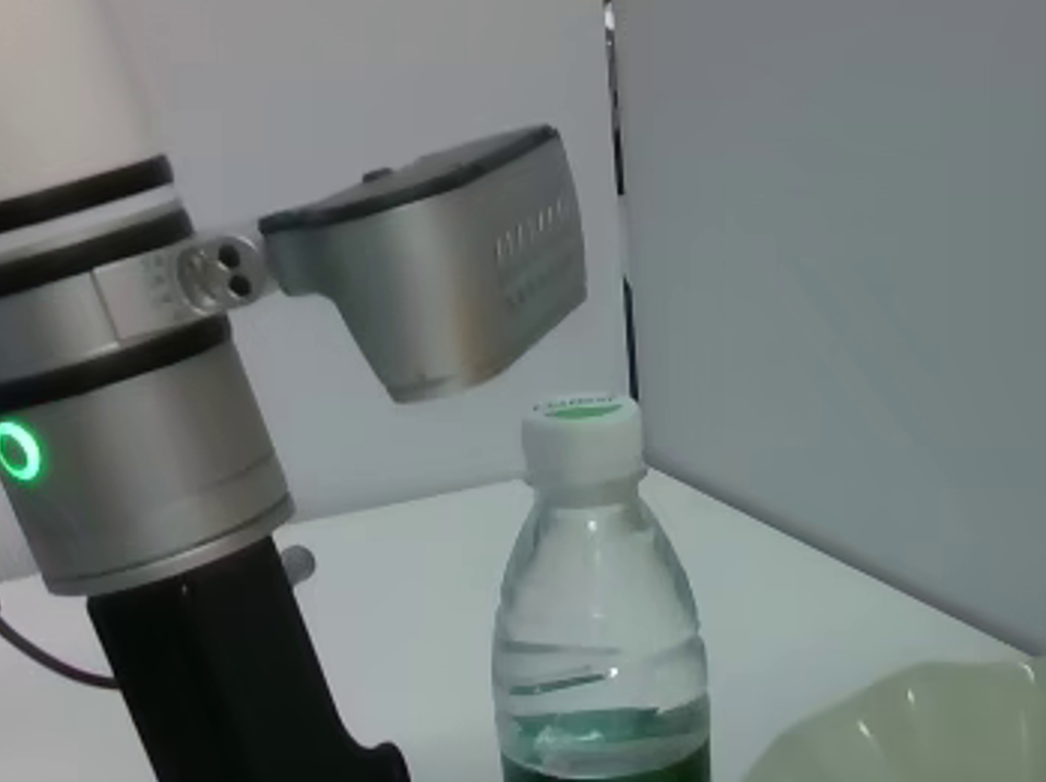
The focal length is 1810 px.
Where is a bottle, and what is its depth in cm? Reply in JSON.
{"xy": [603, 729], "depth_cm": 48.9}
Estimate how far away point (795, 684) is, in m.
0.746
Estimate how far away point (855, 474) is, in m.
0.861
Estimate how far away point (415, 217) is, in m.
0.362
